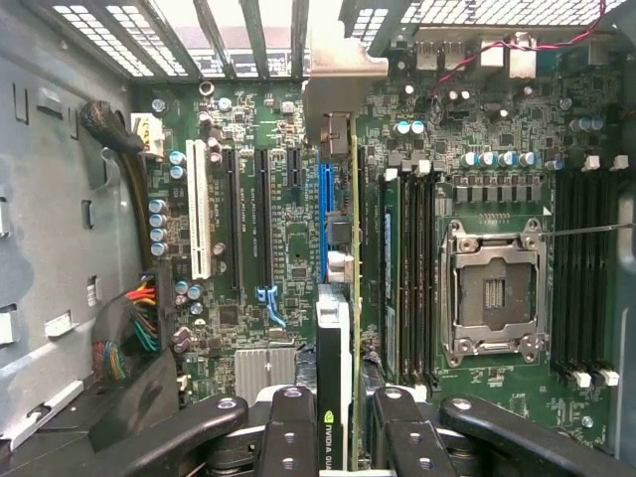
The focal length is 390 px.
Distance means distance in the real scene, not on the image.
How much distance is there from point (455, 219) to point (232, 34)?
189 millimetres

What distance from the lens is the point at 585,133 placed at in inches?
10.45

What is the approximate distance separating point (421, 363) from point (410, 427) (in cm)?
19.1

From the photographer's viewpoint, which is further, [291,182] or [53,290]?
[291,182]

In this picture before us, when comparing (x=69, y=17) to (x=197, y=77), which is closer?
(x=69, y=17)

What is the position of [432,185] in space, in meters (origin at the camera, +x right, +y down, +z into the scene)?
(0.076, -0.038, 0.257)

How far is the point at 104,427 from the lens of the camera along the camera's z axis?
0.155 m

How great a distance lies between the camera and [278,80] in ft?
0.816

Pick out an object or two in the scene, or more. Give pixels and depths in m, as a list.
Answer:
- open CPU socket (494, 299): 0.271 m
- gpu (334, 339): 0.125 m
- silver end bracket (342, 75): 0.120 m

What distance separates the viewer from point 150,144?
0.228 m

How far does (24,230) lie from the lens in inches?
5.79

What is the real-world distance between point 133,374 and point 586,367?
291 mm

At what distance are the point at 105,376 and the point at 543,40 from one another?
0.310 meters

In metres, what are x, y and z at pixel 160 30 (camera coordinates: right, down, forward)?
(-0.071, -0.097, 0.176)

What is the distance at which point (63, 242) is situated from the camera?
0.566ft

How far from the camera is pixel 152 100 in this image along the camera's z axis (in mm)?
246

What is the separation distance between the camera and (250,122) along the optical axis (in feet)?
0.827

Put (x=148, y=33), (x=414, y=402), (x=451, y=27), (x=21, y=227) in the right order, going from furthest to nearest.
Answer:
(x=451, y=27), (x=148, y=33), (x=21, y=227), (x=414, y=402)
